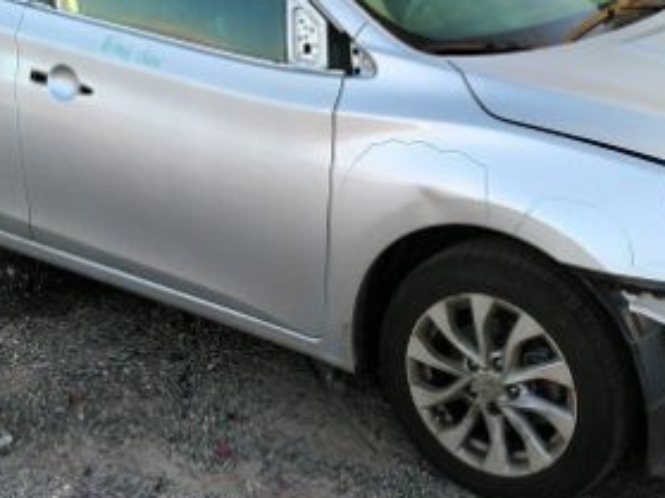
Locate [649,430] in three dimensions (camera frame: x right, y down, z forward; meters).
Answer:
(0.71, 0.40, 2.62)

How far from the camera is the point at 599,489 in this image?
305 centimetres

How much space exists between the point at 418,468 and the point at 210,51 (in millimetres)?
1255

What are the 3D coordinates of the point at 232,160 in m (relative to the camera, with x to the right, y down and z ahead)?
(-0.26, -0.23, 3.09)

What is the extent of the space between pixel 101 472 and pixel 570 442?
1276 mm

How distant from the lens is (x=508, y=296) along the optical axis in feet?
8.87

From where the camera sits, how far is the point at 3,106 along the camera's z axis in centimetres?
357

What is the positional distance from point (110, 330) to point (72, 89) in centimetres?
93

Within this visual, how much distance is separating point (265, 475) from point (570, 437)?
0.88 metres

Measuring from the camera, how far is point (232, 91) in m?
3.08

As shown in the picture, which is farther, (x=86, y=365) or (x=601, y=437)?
(x=86, y=365)

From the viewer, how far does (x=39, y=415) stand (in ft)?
11.5

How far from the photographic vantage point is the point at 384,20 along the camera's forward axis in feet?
9.82

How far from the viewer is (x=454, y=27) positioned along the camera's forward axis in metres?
3.08

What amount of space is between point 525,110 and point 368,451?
1.10 meters

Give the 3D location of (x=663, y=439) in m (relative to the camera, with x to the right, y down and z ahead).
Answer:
(0.75, 0.43, 2.63)

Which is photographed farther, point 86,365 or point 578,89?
point 86,365

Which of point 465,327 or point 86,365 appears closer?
point 465,327

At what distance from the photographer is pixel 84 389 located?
362 cm

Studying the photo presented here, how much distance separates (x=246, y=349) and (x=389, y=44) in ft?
4.26

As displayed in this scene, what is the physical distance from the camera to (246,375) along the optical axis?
145 inches
